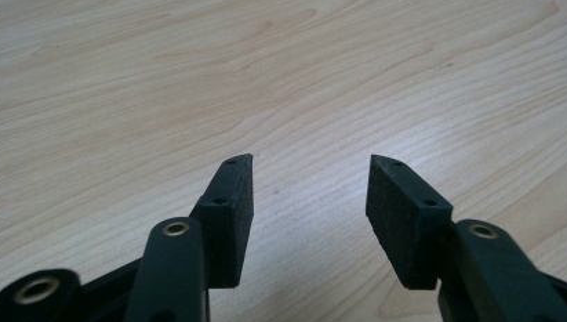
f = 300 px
The scene depth at the spot at (548, 261) is 13.7 cm.
Looking through the camera, the spot at (236, 33) is about 24.6 cm away.
Between the spot at (8, 147) and the spot at (87, 266), the one that lies farther from the camera is the spot at (8, 147).
The direct distance between the spot at (181, 28) and the spot at (87, 266) works out to 19.7 cm.
A string stretched from the spot at (8, 147) to the spot at (32, 73) would measure 7.1 cm.
The distance between the lens and the spot at (181, 28) is 25.3 cm.
Along the camera's viewing axis, the spot at (25, 73) is 22.4 cm out.
